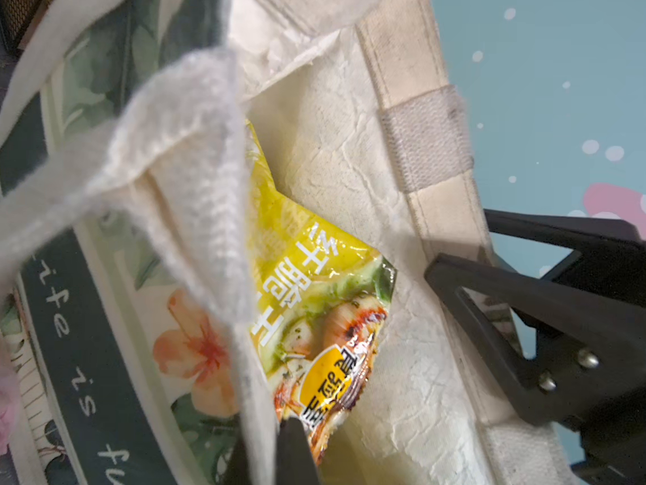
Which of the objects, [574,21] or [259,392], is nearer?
[259,392]

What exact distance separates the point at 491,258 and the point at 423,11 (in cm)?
10.6

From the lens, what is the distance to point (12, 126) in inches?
4.34

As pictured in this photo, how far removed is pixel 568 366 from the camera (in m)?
0.174

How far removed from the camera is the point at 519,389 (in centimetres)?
18.6

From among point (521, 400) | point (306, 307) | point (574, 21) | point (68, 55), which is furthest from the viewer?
point (574, 21)

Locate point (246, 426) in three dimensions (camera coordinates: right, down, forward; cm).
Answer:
(-1.4, 3.1, 6.9)

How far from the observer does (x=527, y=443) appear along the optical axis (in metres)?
0.198

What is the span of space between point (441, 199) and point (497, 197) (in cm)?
51.2

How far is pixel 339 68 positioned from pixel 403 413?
0.536ft

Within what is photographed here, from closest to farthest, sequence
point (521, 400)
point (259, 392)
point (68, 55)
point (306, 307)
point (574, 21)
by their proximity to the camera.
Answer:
1. point (259, 392)
2. point (68, 55)
3. point (306, 307)
4. point (521, 400)
5. point (574, 21)

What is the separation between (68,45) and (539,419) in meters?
0.225

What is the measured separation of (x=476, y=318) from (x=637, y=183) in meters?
0.518

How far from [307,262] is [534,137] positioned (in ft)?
1.868

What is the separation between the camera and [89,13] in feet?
0.286

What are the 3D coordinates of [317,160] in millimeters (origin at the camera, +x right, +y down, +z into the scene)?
(-4, -38, 186)

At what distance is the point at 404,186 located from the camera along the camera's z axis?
182 mm

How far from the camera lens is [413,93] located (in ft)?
0.556

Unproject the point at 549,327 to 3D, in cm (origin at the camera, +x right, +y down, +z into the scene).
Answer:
(9.9, 3.5, 18.9)

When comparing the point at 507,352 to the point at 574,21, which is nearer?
the point at 507,352

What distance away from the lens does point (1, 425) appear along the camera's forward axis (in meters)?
0.188

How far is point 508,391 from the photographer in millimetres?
190

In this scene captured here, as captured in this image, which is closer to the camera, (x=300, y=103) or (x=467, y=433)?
(x=300, y=103)
